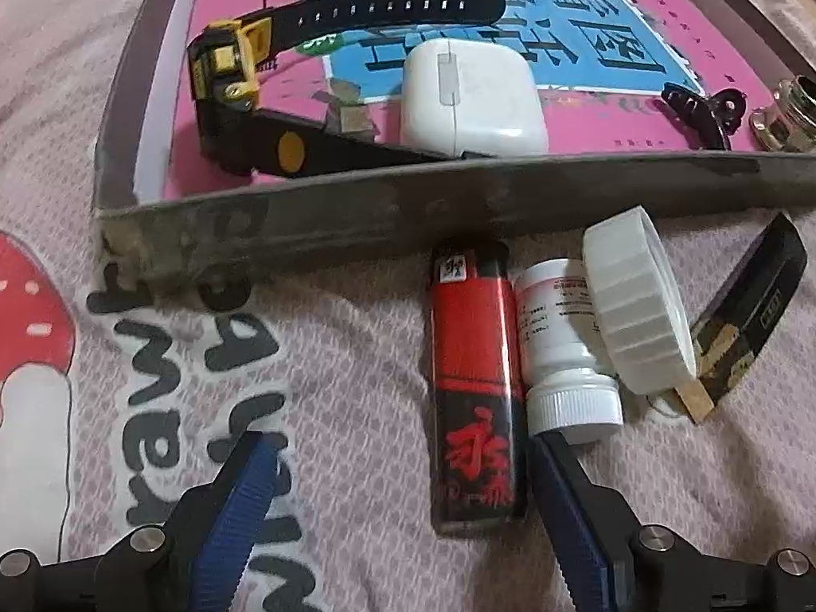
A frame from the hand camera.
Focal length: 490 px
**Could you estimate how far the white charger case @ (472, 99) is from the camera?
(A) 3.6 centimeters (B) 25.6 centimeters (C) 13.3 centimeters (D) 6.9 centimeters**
(C)

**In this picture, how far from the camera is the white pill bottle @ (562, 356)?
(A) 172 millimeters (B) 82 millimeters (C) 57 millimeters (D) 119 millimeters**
(D)

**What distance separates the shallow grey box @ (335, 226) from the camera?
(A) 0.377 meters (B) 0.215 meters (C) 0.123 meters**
(C)

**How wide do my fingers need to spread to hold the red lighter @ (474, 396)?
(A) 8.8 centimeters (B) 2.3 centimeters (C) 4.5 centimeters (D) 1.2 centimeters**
(B)

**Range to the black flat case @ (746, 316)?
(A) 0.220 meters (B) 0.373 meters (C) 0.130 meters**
(C)

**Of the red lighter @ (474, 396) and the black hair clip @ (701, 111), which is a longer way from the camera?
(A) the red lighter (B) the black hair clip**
(B)

